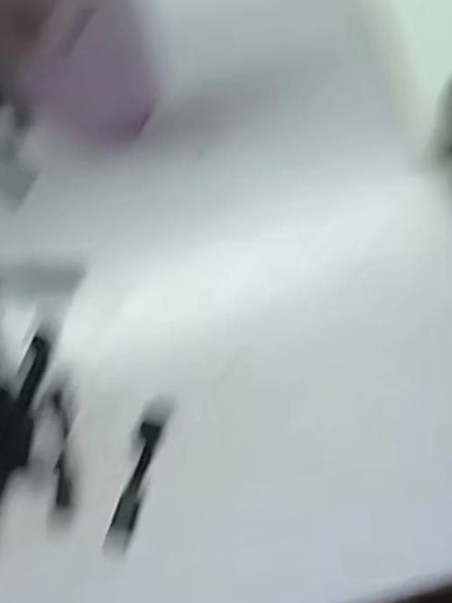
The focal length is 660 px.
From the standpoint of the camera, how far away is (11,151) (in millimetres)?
292

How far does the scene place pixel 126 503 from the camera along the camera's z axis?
257 millimetres

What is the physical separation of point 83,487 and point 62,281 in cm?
8.5

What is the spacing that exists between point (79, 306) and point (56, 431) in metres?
0.052

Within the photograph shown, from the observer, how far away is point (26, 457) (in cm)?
26.6

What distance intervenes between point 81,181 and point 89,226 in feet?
0.062

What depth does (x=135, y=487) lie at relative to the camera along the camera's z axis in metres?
0.260

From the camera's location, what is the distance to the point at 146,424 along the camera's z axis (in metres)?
0.265

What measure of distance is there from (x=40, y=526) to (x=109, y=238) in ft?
0.399

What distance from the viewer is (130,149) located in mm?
295

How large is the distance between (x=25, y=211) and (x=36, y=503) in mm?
120

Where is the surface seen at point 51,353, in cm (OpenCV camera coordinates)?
(-7.1, 2.2, 27.4)

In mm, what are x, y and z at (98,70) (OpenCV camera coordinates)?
(-53, -95, 296)

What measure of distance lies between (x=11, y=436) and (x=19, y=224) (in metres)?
0.087

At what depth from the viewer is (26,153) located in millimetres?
292

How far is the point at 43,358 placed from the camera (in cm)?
27.3

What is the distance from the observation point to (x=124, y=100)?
0.298 meters

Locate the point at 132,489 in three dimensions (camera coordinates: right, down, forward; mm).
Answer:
(-37, 76, 260)
